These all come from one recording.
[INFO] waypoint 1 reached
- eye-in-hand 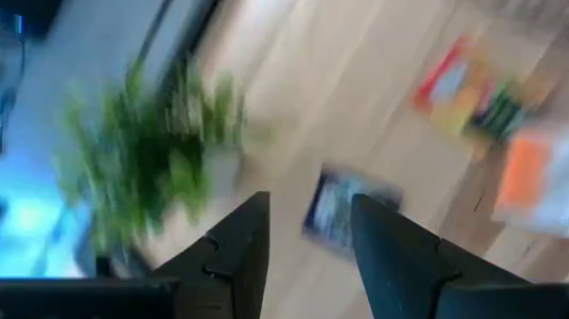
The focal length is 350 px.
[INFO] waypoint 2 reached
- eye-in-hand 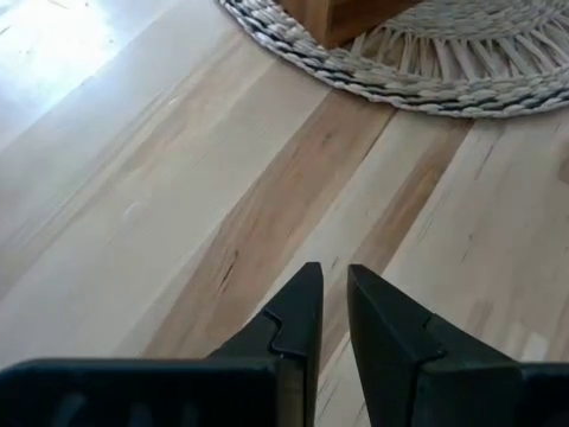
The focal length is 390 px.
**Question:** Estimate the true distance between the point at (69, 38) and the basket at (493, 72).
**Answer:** About 28.6 centimetres.

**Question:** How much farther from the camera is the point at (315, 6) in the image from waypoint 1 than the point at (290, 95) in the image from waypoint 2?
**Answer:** 9.7 centimetres.

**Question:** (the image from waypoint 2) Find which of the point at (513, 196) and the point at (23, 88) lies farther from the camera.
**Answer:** The point at (23, 88).

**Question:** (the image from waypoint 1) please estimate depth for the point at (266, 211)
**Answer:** About 9.4 centimetres.

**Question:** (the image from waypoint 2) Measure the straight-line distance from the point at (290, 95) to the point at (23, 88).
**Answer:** About 16.9 centimetres.

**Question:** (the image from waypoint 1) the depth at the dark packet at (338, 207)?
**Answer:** About 30.9 centimetres.

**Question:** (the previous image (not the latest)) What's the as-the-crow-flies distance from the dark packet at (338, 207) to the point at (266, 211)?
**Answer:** About 22.3 centimetres.

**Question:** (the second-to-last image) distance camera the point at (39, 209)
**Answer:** About 220.5 centimetres.

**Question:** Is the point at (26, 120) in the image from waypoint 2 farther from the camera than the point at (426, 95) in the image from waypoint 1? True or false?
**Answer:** False.

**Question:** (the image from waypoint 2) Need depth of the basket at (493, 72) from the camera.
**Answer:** About 24.6 centimetres.

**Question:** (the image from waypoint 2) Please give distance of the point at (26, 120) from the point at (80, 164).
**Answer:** About 4.9 centimetres.

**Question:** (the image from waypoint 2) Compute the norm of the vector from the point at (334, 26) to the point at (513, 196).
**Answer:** About 15.3 centimetres.

